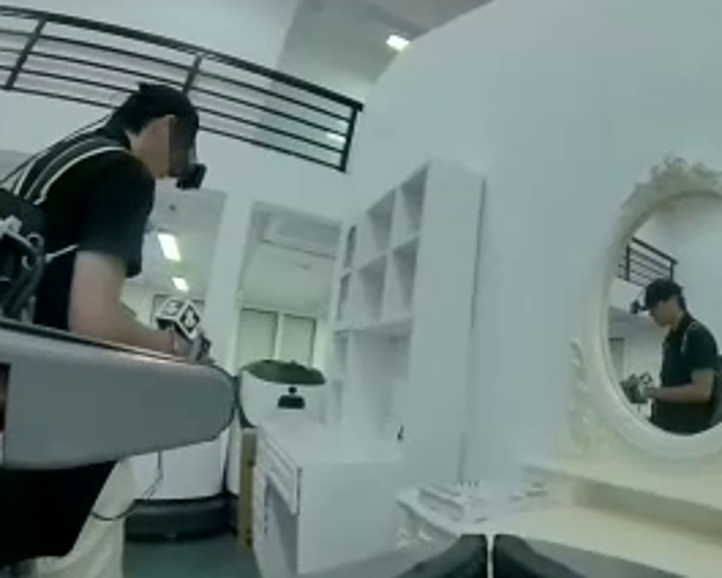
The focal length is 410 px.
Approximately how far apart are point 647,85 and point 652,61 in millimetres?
89

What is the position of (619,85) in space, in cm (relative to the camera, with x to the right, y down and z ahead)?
(74.8, -65.7, 104.1)

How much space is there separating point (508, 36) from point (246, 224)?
2.36m

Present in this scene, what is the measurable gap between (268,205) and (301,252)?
1.13 metres

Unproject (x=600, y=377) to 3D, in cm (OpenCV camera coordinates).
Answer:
(58.2, 21.6, 87.6)

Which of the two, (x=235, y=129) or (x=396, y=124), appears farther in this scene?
(x=235, y=129)

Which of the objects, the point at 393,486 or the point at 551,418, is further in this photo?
the point at 393,486

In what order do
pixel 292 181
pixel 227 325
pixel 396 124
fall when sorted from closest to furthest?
1. pixel 396 124
2. pixel 227 325
3. pixel 292 181

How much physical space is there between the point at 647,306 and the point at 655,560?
0.60 meters

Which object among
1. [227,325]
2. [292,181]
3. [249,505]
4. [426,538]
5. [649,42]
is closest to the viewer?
[426,538]

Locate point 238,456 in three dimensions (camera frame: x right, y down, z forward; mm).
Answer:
(-749, 950, 2355)

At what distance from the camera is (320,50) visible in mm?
4348

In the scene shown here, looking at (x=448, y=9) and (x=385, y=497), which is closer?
(x=385, y=497)

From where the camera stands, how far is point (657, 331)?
786 millimetres

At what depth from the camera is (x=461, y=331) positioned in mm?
1477

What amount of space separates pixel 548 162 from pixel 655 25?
56.3 centimetres

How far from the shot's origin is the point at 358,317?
201.1cm

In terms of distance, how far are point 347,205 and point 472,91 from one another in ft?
5.63

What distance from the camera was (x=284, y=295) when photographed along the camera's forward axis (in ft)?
17.16

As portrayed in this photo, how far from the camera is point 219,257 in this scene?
3.25m

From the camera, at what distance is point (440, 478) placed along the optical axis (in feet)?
4.42

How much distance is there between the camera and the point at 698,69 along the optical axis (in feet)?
2.58

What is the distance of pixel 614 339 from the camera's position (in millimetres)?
897
